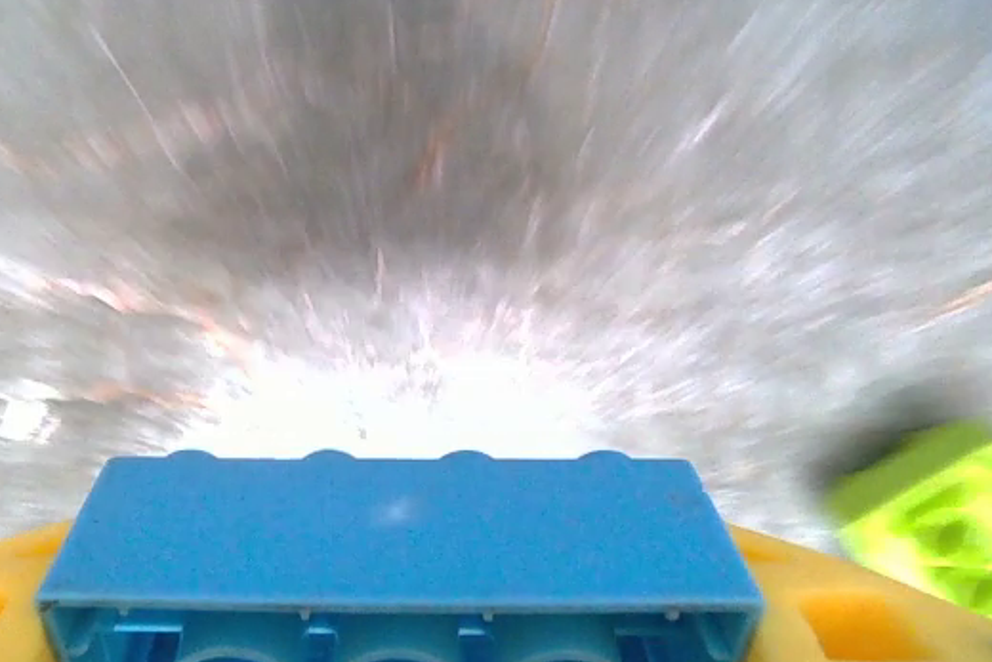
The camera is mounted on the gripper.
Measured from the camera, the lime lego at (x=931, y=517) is 138mm away.
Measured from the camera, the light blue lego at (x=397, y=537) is 68mm away.
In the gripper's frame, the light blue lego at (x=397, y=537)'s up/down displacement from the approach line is 21mm up.
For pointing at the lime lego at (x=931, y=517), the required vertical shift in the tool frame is down.
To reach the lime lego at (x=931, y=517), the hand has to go right.
